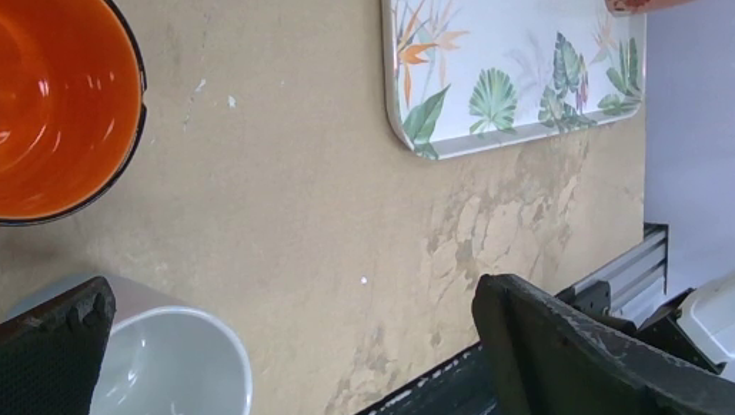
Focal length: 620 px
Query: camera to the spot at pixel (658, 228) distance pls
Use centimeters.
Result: 86.4 cm
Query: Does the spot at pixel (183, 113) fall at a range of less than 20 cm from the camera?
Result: No
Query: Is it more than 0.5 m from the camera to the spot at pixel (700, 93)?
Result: Yes
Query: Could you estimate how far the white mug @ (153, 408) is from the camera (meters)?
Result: 0.290 m
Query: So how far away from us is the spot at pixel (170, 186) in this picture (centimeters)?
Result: 32.2 cm
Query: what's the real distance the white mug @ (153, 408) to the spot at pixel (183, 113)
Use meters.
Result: 0.149 m
